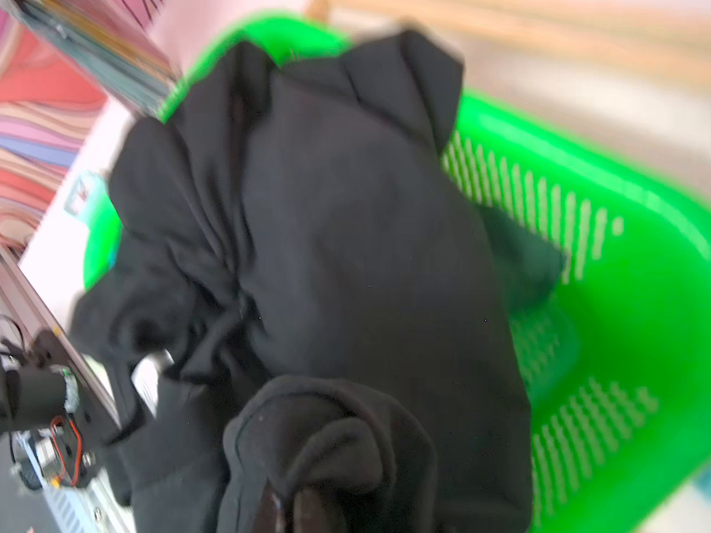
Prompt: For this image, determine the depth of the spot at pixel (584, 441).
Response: 20.3 centimetres.

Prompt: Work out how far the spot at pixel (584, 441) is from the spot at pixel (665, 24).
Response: 23.6 centimetres.

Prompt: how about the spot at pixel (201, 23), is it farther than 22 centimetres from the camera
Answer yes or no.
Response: Yes.

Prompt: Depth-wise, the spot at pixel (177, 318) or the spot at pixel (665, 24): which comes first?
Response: The spot at pixel (177, 318).

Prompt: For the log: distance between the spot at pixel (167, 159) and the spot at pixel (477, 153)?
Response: 18.6 centimetres.

